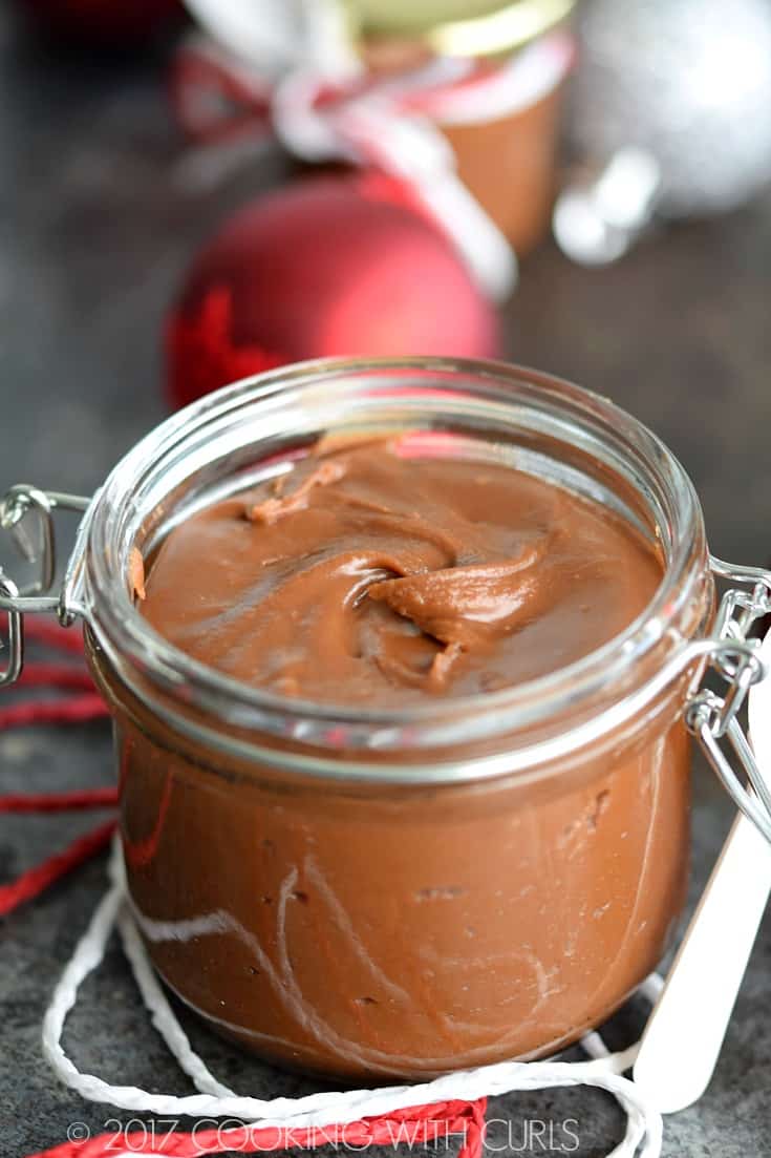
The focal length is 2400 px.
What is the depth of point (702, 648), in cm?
30.8
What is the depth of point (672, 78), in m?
0.523
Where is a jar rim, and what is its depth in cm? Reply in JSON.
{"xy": [382, 723], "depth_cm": 29.0}
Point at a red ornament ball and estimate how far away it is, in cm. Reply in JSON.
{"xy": [324, 286], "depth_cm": 45.5}
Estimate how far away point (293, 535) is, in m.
0.336
